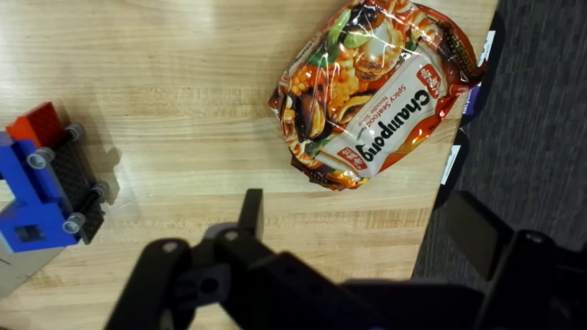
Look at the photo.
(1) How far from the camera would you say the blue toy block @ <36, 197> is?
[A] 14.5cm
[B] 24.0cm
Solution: [B]
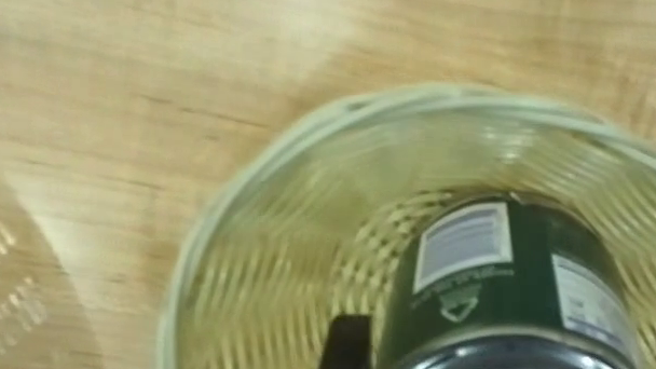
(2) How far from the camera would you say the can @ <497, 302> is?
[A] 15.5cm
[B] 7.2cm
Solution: [A]
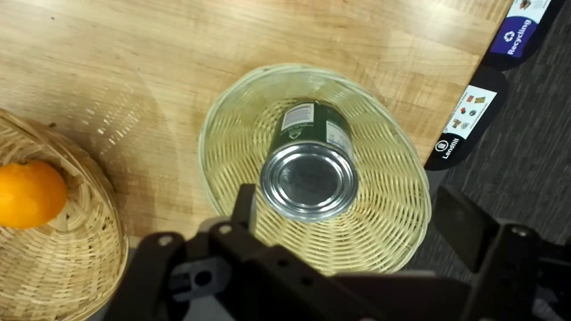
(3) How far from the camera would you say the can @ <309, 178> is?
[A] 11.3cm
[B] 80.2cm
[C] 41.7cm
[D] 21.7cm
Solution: [D]
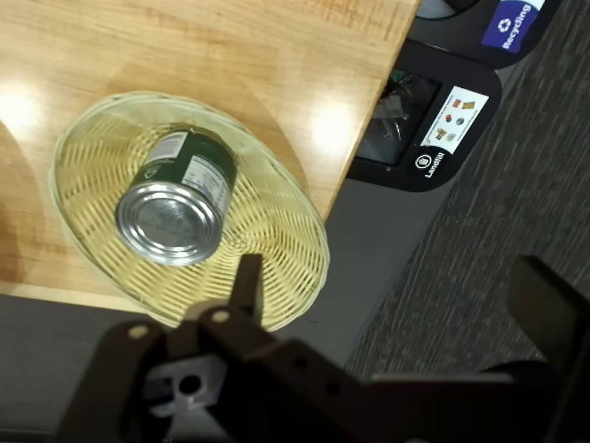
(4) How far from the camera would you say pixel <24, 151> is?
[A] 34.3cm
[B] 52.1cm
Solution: [A]
